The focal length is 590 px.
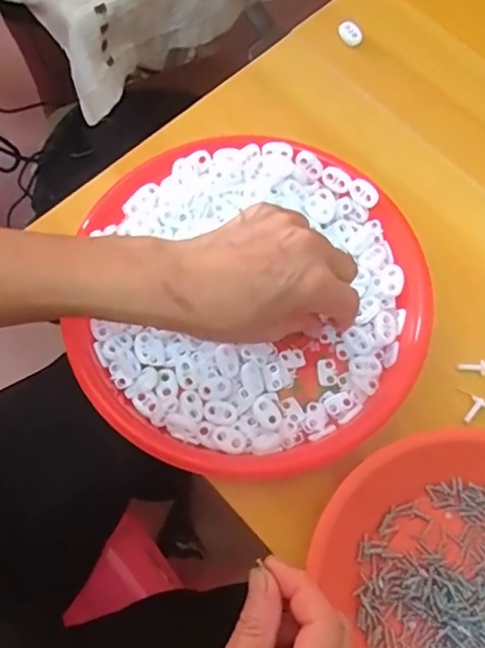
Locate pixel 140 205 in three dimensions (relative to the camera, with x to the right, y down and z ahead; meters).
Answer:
(-0.071, -0.083, 0.416)

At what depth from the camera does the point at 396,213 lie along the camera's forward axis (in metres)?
0.420

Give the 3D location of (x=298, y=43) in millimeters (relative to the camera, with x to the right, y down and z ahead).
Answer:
(46, -229, 493)

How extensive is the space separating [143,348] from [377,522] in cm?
18.6

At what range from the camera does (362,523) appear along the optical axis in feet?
1.187

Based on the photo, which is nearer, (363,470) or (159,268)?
(159,268)

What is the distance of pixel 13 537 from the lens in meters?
0.564

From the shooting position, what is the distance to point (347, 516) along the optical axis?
0.356 metres

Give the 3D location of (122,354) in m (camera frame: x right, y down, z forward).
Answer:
(-0.080, 0.020, 0.392)

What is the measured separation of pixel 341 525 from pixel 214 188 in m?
0.238

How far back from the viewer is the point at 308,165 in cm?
42.9

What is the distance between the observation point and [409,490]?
0.375 metres

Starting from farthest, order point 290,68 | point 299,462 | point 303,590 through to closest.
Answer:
point 290,68
point 299,462
point 303,590

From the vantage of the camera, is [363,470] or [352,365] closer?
[363,470]

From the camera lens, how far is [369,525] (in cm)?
36.4

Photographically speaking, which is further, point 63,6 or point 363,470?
point 63,6

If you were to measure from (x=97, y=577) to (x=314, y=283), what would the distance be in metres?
0.349

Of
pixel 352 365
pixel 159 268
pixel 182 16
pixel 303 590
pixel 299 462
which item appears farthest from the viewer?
pixel 182 16

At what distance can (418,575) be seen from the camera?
1.163ft

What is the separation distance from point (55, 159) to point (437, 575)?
62.7cm

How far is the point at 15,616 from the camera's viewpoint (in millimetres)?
564

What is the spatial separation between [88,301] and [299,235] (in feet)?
0.391

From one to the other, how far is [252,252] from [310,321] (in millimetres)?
63
